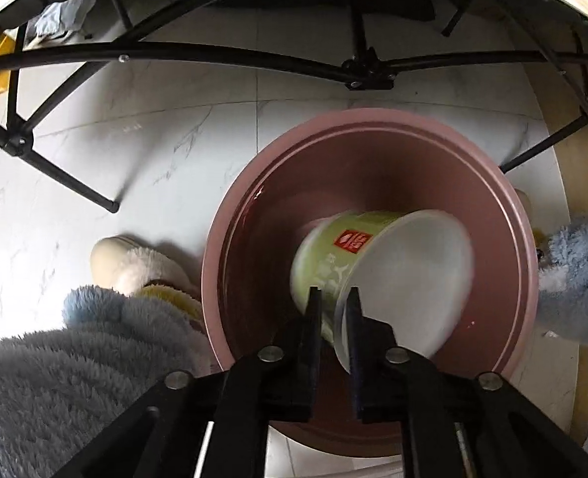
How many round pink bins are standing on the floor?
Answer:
Just one
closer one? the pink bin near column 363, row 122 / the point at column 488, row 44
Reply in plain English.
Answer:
In the depth comparison of the pink bin near column 363, row 122 and the point at column 488, row 44, the closer one is the pink bin near column 363, row 122.
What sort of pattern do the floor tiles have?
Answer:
Grey marble-like veins
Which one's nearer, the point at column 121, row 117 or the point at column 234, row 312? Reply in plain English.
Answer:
Of the point at column 121, row 117 and the point at column 234, row 312, the lower depth value goes to the point at column 234, row 312.
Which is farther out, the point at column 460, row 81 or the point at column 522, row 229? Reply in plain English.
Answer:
As for the point at column 460, row 81 and the point at column 522, row 229, the farther away is the point at column 460, row 81.
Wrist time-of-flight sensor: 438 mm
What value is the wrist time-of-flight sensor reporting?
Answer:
The wrist time-of-flight sensor is reporting 438 mm.
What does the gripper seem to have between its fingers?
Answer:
It seems to have the rim of a white and green cup-like container between its fingers.
